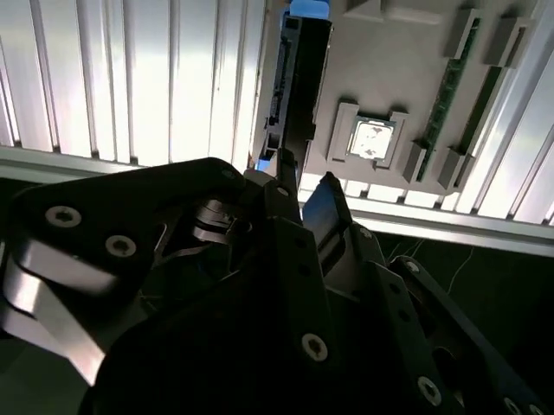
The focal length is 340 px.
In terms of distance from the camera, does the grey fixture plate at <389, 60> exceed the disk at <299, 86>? Yes.
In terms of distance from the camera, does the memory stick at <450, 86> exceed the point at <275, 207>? Yes.
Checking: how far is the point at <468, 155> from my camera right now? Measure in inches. Looks like 12.2 in.
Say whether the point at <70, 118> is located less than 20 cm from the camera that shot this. No.
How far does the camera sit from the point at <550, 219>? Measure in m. I'd say 0.360 m.
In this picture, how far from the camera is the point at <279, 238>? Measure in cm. 9.0 cm.
